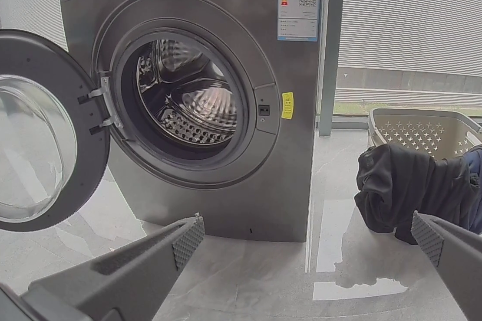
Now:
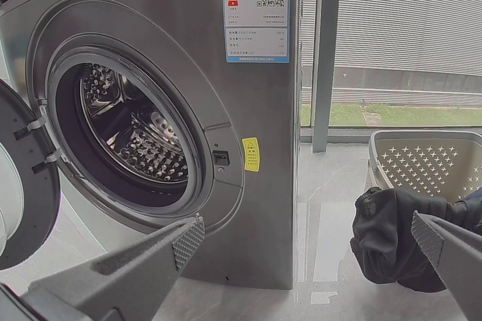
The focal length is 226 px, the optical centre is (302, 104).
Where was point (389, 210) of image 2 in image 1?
[384, 159]
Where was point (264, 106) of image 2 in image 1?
[299, 70]
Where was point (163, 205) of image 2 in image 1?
[204, 158]
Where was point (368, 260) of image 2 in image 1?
[369, 207]
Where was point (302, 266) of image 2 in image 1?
[313, 225]
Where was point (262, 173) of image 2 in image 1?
[293, 121]
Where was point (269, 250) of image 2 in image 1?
[291, 195]
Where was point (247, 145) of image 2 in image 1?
[285, 97]
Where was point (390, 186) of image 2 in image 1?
[385, 143]
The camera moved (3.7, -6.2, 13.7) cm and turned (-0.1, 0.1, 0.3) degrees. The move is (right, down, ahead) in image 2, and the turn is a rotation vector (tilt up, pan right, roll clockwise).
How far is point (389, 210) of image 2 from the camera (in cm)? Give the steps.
Same point in image 1: (384, 159)
Lens distortion: too large to triangulate
Depth by eye: about 37.1 cm
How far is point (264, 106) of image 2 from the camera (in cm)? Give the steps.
Same point in image 1: (299, 70)
Lens distortion: small
Corrected for the turn = (299, 70) rotated by (0.1, -0.1, -0.3) degrees = (298, 70)
Disparity in y = 70 - 106 = -36 px
Pixels from centre = 70 - 104 = -34 px
Depth = (focal length * move down - pixels from centre * move ahead) / disparity = (226 * (-6.2) - (-34) * 13.7) / (-36) = (-1401.2 - (-465.8)) / (-36) = -935.4 / (-36) = 26.0 cm
